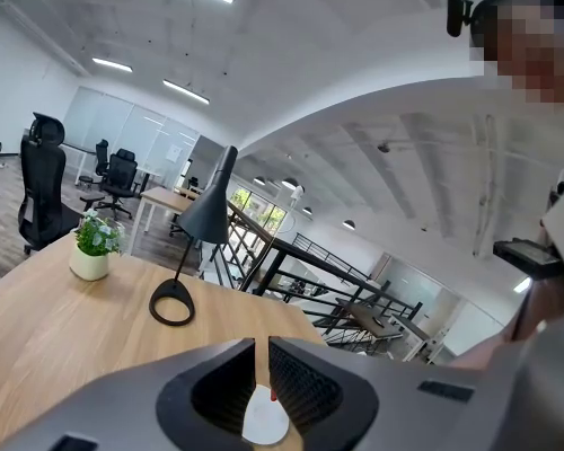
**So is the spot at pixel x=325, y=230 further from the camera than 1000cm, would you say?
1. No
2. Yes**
1. No

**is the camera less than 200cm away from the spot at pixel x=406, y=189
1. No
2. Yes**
1. No

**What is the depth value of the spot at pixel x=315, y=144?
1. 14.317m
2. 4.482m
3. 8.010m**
2. 4.482m

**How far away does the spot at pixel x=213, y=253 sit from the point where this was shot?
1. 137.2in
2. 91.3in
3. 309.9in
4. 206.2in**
2. 91.3in

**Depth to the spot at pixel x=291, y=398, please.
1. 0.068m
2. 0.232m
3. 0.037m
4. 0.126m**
1. 0.068m

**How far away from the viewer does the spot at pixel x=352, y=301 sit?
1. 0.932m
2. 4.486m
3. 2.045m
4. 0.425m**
3. 2.045m

